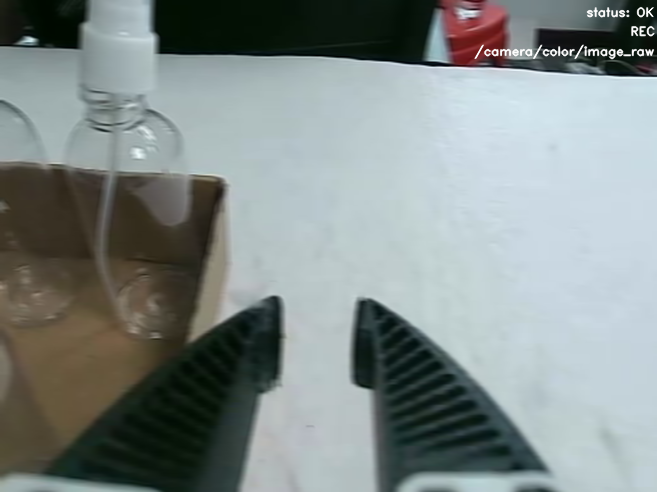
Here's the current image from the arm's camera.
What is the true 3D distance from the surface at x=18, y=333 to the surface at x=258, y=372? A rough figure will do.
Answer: About 9 inches apart.
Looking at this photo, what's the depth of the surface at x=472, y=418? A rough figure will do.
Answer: It's roughly 4 inches from the lens.
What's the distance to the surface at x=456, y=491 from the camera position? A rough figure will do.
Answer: It's roughly 3 inches from the lens.
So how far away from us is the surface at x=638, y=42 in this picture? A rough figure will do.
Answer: It's 76 inches away.
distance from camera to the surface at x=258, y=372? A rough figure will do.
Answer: It's about 5 inches away.
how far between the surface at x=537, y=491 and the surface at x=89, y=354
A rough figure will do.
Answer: Just about 10 inches.
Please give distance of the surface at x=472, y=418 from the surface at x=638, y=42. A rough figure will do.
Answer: Straight line: 86 inches.
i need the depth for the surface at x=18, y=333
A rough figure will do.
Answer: Somewhere near 12 inches.
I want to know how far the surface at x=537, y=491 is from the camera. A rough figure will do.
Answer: 3 inches or so.
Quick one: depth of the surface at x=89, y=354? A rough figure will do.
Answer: The depth is 11 inches.
